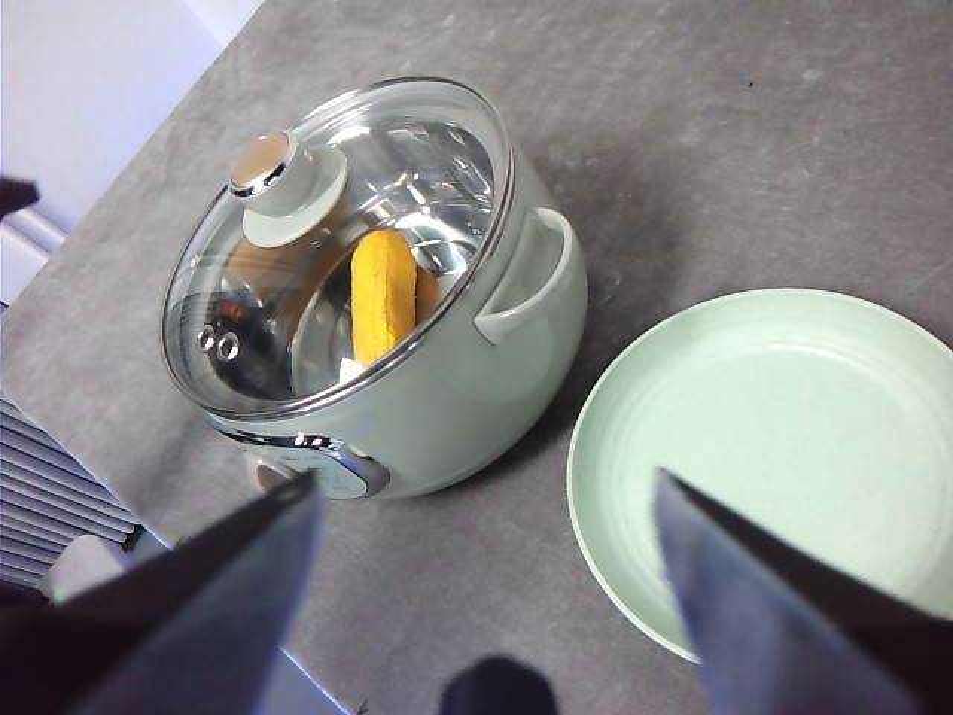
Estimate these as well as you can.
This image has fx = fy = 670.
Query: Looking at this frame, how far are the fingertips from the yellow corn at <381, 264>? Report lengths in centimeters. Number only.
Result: 32.1
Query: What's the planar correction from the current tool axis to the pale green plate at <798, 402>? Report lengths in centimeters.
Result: 16.4 to the right, then 8.0 down
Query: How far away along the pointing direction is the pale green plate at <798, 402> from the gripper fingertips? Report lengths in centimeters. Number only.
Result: 20.7
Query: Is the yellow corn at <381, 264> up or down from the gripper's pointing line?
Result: down
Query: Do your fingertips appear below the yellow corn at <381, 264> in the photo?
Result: yes
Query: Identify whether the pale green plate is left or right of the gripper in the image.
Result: right
